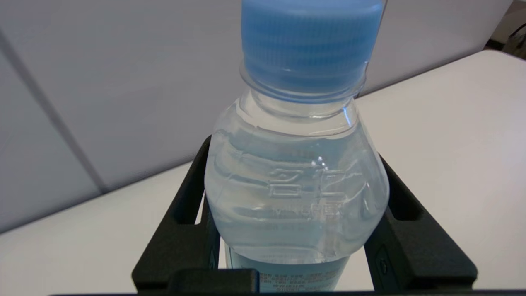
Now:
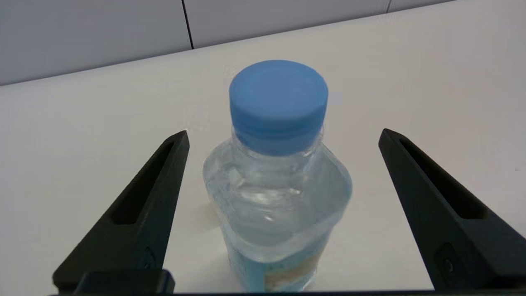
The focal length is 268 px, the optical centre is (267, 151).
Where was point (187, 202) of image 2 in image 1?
out of view
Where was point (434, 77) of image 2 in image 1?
[438, 213]
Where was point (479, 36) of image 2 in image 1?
[466, 129]
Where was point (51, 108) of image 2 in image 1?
out of view
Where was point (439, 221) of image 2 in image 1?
on the gripper
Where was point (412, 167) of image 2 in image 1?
on the gripper
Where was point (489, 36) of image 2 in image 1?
[477, 128]
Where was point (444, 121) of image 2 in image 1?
out of view
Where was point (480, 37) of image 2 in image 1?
[468, 131]
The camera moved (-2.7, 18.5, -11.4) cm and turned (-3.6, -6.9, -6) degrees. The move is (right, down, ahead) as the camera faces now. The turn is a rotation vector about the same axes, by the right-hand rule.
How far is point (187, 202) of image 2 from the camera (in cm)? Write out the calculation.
In image 1: out of view, so can't triangulate
Estimated depth ≈ 25.5 cm
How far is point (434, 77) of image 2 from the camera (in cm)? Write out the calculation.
In image 1: (438, 213)
Lens distortion: small
With the camera's turn undone = (438, 213) rotated by (3.6, 6.9, 6) degrees = (477, 221)
Shift in y = 221 - 77 = 144 px
Pixels from centre = 221 - 151 = 70 px
Depth = (focal length × move down - pixels from centre × move ahead) / shift = (268 × 18.5 - 70 × (-11.4)) / 144 = (4958 - (-798)) / 144 = 5756 / 144 = 40.0 cm
